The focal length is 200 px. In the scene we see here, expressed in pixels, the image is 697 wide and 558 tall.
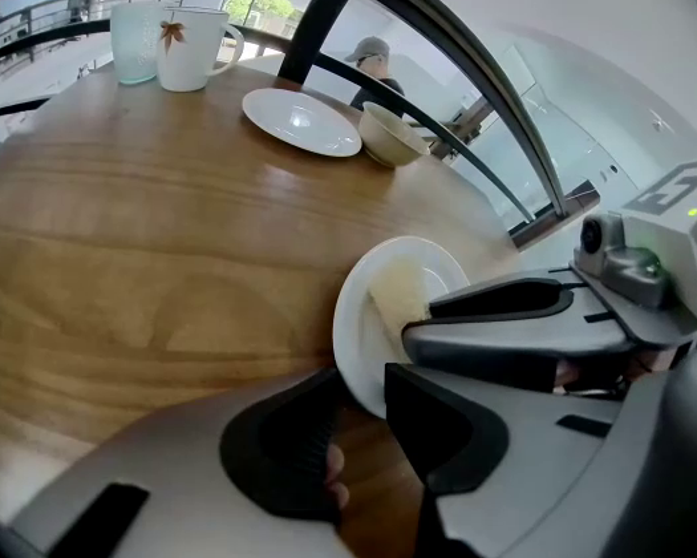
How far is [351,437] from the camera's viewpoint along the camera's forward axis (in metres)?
0.095

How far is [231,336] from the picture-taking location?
0.092 m

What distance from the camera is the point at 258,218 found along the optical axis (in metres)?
0.127

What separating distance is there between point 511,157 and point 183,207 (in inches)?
171.70

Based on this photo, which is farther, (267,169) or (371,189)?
(371,189)

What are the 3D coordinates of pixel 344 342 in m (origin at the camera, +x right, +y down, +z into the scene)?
(-0.003, 0.037, 0.116)

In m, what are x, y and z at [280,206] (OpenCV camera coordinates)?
(-0.050, -0.053, 0.140)

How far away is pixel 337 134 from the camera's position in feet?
0.732

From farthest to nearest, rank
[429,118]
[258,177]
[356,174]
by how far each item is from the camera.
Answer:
[429,118], [356,174], [258,177]

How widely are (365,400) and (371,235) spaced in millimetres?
129

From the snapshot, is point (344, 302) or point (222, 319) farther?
point (344, 302)

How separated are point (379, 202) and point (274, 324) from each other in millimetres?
164

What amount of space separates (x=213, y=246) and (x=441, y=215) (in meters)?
0.287

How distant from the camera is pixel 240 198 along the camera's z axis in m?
0.126

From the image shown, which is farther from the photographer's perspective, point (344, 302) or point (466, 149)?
point (466, 149)

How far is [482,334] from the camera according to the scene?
0.072m

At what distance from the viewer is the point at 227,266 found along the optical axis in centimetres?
10.5

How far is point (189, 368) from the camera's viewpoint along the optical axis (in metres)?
0.076

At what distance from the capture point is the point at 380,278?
0.426ft

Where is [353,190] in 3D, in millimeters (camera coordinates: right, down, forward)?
(5, -89, 193)

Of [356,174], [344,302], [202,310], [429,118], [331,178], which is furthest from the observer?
[429,118]

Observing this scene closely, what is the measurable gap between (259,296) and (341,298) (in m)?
0.047

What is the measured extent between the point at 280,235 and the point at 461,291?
0.126 meters
